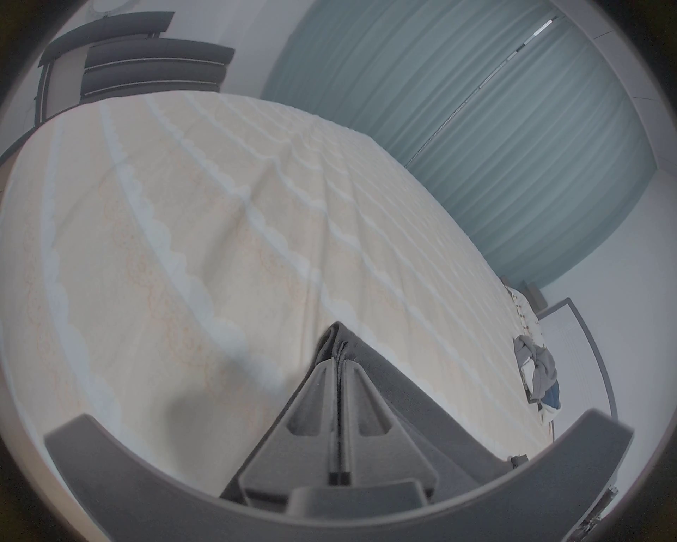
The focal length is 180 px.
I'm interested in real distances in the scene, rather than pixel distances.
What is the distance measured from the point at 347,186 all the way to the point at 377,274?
0.166 meters

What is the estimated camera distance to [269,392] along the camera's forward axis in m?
0.084

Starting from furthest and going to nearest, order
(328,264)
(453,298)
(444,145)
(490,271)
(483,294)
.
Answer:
1. (444,145)
2. (490,271)
3. (483,294)
4. (453,298)
5. (328,264)

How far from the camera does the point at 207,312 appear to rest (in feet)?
0.287

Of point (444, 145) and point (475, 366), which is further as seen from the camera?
point (444, 145)

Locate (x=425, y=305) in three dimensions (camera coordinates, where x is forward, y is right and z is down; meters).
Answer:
(0.223, 0.116, 0.044)

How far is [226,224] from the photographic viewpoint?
0.121 metres

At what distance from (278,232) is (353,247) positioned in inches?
3.25

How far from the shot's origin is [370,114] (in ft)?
3.739

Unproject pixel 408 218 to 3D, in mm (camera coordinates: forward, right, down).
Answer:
(376, 155, -114)

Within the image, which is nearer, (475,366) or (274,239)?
(274,239)

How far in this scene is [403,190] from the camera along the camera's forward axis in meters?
0.538

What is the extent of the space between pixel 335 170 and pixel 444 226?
543 millimetres

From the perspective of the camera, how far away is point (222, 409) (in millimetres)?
67

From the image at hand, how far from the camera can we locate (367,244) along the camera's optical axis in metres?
0.219

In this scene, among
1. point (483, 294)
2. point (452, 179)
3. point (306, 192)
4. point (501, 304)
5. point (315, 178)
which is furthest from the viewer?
point (452, 179)

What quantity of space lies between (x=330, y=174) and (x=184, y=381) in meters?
0.300

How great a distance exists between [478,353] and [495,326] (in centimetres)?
24.2

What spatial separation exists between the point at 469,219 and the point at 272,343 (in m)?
1.638

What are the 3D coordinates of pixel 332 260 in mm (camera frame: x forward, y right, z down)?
(167, -4, -10)

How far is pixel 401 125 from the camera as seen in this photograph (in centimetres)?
110.2

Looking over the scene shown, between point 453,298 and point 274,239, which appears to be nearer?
point 274,239

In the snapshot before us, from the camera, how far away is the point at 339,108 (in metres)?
1.201
